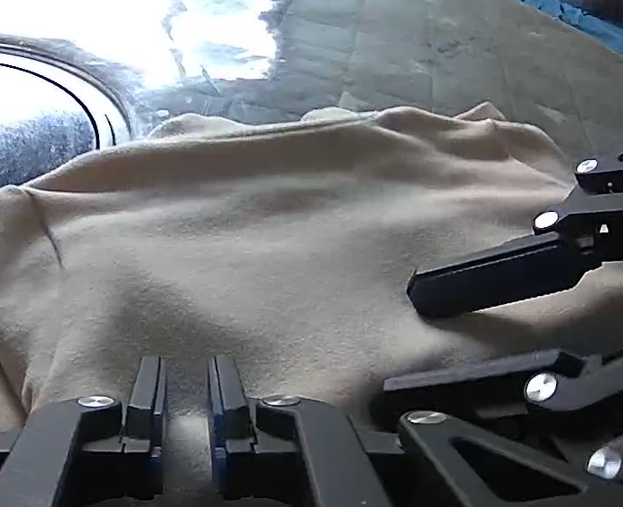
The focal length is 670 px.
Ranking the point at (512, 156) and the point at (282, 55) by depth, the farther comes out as the point at (282, 55).
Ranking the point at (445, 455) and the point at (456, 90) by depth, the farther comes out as the point at (456, 90).
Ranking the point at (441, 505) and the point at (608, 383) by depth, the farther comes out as the point at (608, 383).
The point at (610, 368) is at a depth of one hundred thirty-eight millimetres.
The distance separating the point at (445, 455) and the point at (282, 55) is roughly three hundred fifty-two millimetres.
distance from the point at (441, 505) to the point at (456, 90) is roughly three hundred sixty-one millimetres
